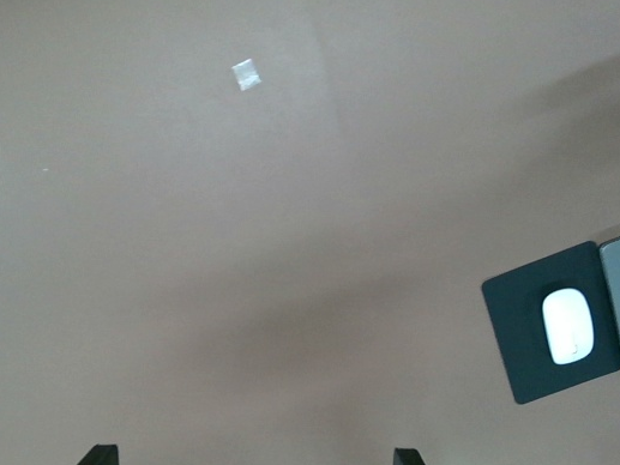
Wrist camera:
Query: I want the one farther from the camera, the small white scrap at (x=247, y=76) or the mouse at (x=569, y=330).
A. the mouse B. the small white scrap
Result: A
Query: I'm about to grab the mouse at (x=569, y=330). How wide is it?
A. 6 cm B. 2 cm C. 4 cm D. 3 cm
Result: A
